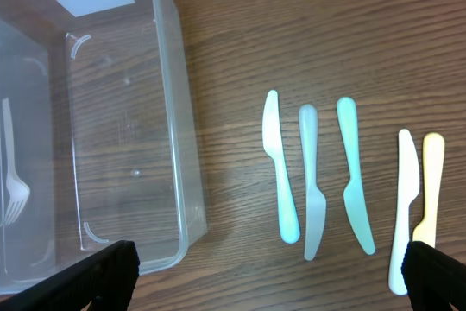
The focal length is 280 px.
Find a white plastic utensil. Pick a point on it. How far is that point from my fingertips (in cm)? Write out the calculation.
Where the fingertips would meet: pixel (265, 257), depth ≈ 9.5 cm
White plastic utensil: pixel (288, 220), depth ≈ 31.6 cm
Forward = object depth - fingertip depth = 31.6 - 9.5 = 22.1 cm
Right of the fingertips ≈ 2.6 cm
Down from the fingertips ≈ 4.0 cm
Straight-line distance = sqrt(forward^2 + right^2 + down^2) = sqrt(22.1^2 + 2.6^2 + 4.0^2) = 22.6 cm
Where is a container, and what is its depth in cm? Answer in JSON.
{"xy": [91, 85], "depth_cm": 36.5}
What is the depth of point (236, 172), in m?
0.330
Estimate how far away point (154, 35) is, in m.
0.364
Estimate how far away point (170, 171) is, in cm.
33.9
